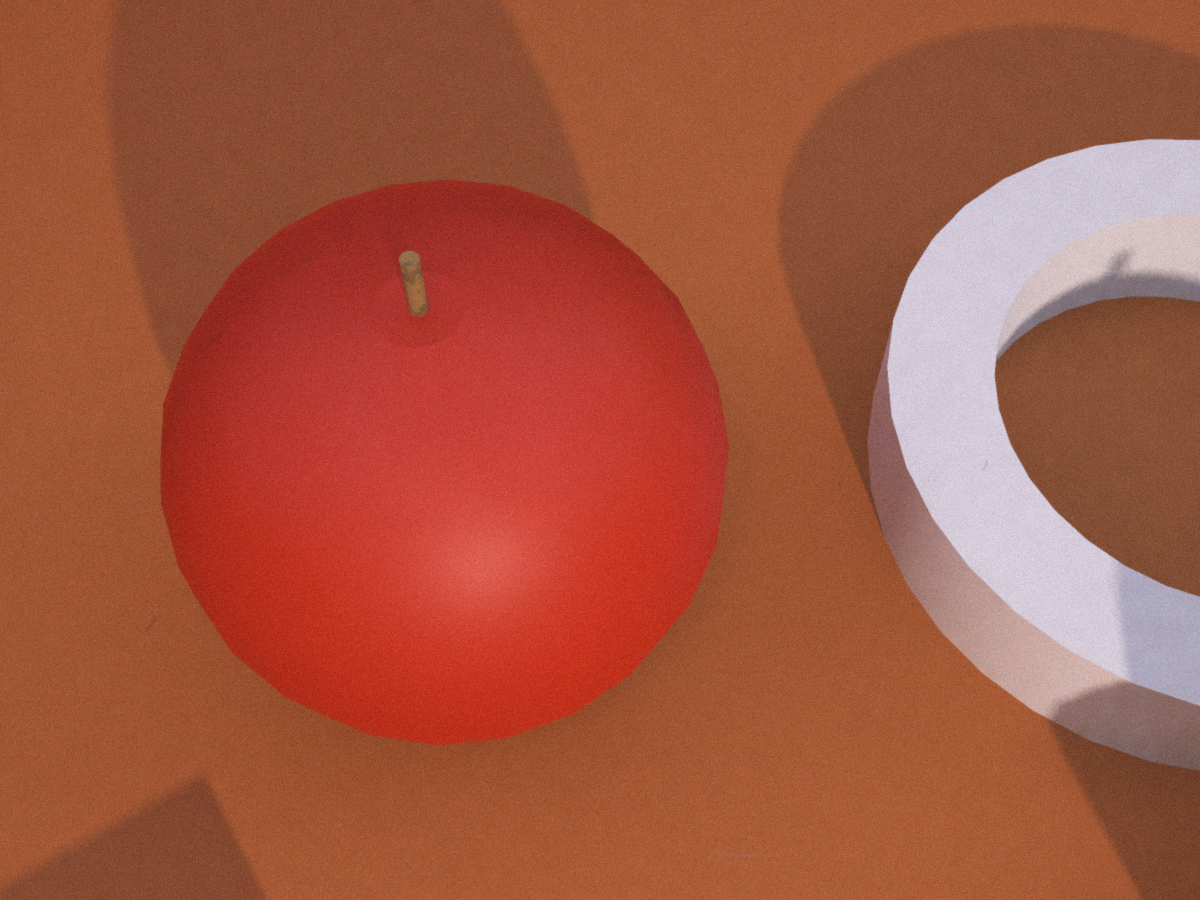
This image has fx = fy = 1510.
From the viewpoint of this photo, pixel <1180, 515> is 26.2 cm away.
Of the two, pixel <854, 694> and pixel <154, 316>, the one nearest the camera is pixel <854, 694>.
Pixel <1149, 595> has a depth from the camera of 22.8 cm.
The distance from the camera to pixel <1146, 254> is 27.5 cm.
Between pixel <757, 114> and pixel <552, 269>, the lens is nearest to pixel <552, 269>.
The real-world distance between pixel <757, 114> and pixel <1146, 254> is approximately 8.3 cm.
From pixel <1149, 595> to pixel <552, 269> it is 10.4 cm.
